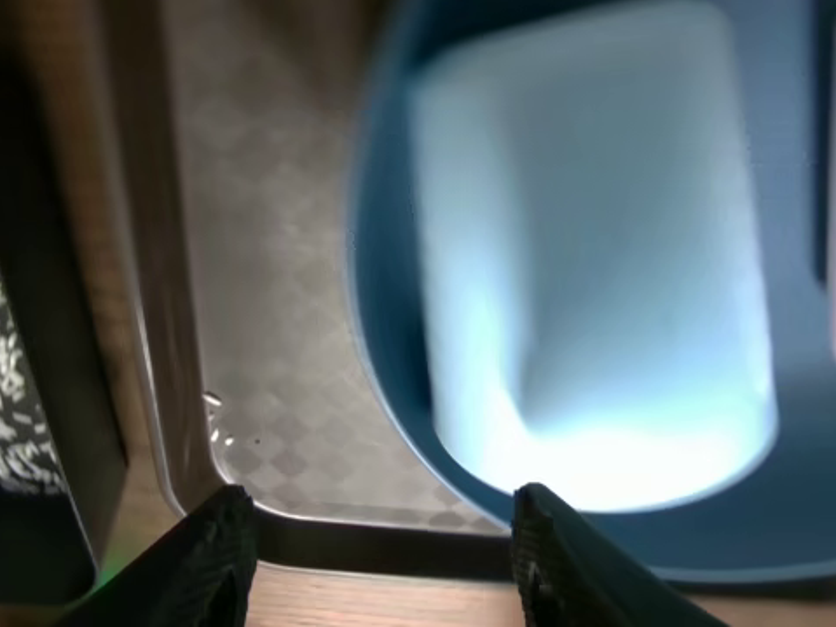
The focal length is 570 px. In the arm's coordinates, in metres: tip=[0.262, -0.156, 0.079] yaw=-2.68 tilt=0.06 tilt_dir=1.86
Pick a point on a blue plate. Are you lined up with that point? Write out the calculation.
Blue plate: pixel (822, 516)
Spot straight below the gripper: (375, 358)
Gap right in the picture ≈ 0.128 m
Gap up in the picture ≈ -0.051 m
Picture right, in the arm's axes = (cos(yaw), sin(yaw)) = (cos(-2.68), sin(-2.68)) = (-0.895, -0.445)
Picture up, in the arm's axes = (-sin(yaw), cos(yaw)) = (0.445, -0.895)
Move = gap right · picture right + gap up · picture up = 0.128 · (-0.895, -0.445) + (-0.051) · (0.445, -0.895) = (-0.137, -0.011) m
Goal = tip + move = (0.262, -0.156) + (-0.137, -0.011) = (0.125, -0.167) m
Distance to move = √((-0.137)² + (-0.011)²) = 0.137 m
Lined up (within 0.02 m)? 0.137 ≥ 0.02, so no
